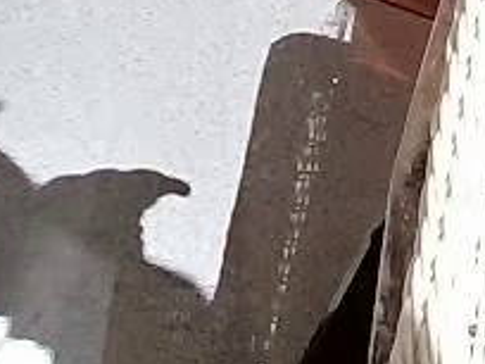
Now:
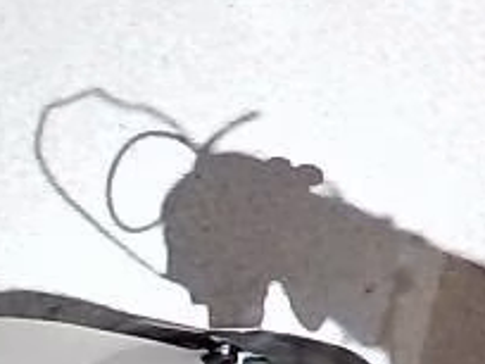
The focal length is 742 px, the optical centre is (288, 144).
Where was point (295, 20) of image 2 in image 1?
out of view
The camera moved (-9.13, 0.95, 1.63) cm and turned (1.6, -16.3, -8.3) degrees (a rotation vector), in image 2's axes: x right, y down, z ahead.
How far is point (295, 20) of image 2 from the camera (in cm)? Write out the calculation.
In image 1: out of view, so can't triangulate
Estimated depth ≈ 54.8 cm
